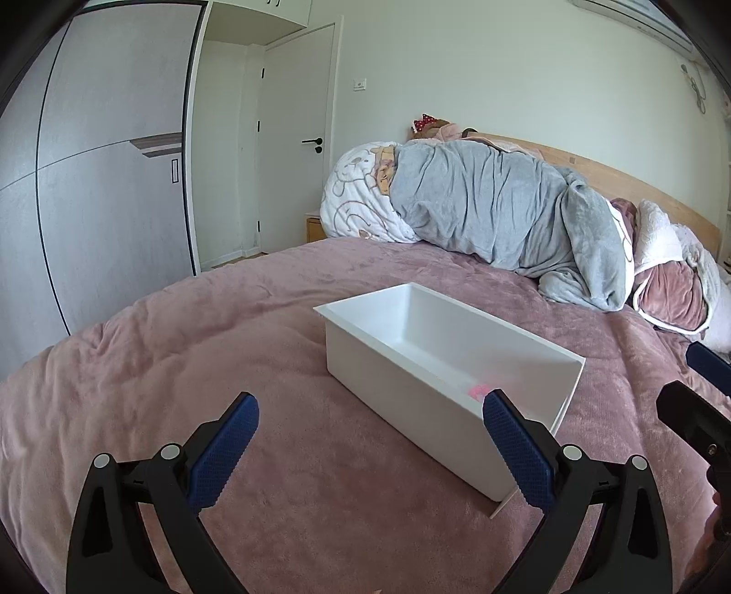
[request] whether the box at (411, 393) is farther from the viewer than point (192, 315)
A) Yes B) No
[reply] B) No
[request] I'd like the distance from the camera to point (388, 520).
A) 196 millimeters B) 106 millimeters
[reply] A) 196 millimeters
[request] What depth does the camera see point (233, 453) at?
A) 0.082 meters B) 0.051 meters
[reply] A) 0.082 meters
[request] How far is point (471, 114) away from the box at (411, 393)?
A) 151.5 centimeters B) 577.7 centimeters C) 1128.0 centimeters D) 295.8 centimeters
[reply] A) 151.5 centimeters
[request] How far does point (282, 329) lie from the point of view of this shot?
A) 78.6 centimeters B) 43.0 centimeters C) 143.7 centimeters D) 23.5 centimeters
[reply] B) 43.0 centimeters
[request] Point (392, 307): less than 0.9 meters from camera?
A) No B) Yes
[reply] B) Yes
